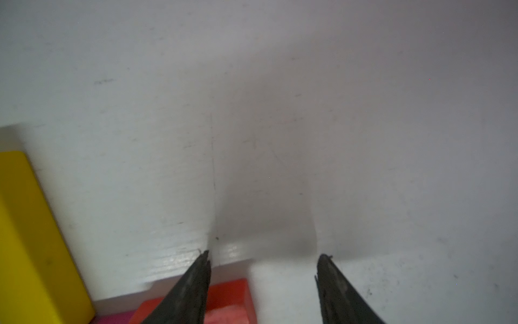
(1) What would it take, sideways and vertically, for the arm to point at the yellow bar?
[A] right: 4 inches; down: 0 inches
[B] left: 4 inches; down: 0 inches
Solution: B
